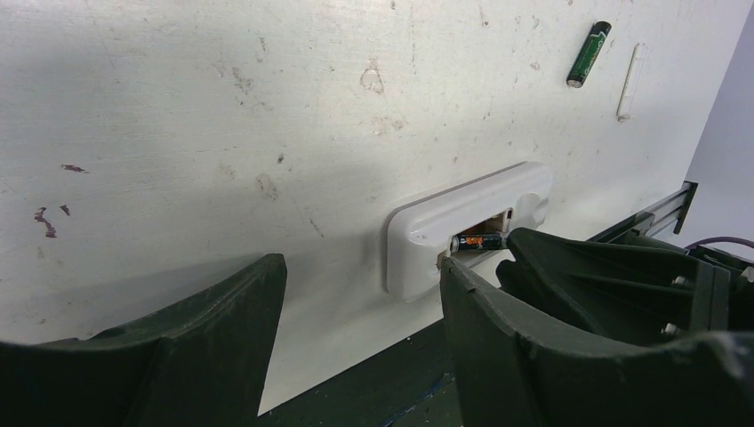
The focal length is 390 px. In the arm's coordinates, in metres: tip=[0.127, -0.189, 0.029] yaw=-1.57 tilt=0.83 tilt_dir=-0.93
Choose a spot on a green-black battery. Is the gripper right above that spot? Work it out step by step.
Green-black battery: at (600, 28)
Going straight down, the gripper lands at: (327, 240)
Error right in the image ≈ 0.208 m
Error up in the image ≈ 0.087 m
Image right, in the arm's axes = (cos(yaw), sin(yaw)) = (cos(-1.57), sin(-1.57)) = (0.001, -1.000)
Image up, in the arm's axes = (-sin(yaw), cos(yaw)) = (1.000, 0.001)
Move = error right * image right + error up * image up = 0.208 * (0.001, -1.000) + 0.087 * (1.000, 0.001) = (0.087, -0.208) m
New position = tip + move = (0.127, -0.189) + (0.087, -0.208) = (0.214, -0.397) m
Distance to move = sqrt(0.087^2 + (-0.208)^2) = 0.225 m
Lined up (within 0.02 m)? 0.225 >= 0.02, so no
